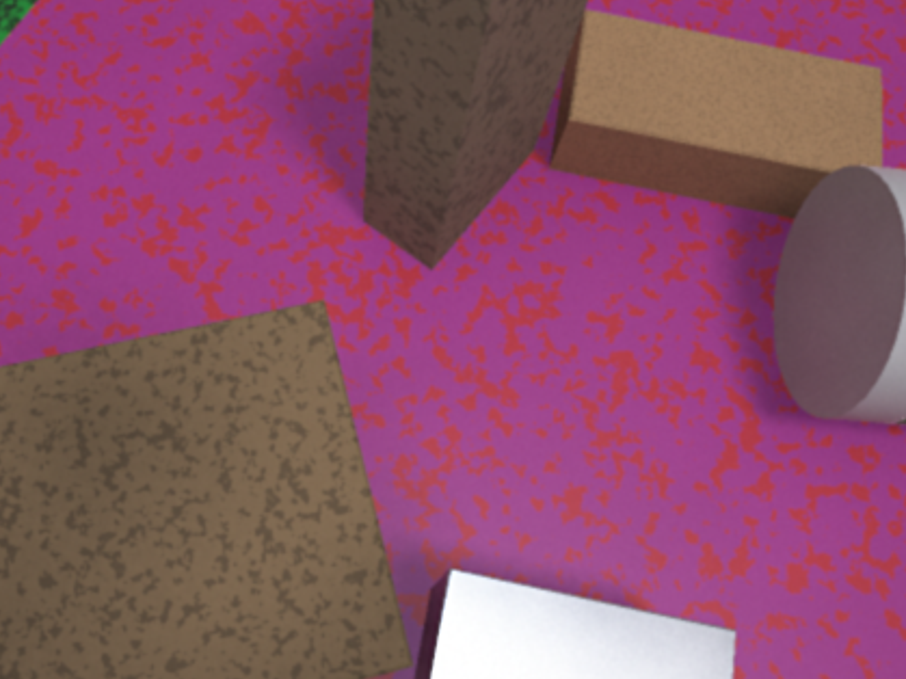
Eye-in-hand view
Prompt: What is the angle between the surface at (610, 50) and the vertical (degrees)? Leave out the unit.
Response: 90

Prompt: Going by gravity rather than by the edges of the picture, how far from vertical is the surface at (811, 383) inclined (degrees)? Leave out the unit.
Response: 0

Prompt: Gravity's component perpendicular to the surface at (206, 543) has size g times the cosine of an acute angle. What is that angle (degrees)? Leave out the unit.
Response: 0

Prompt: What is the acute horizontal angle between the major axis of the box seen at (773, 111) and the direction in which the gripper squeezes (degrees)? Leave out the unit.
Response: 11

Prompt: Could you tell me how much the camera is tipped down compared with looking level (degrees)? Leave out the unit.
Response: 68

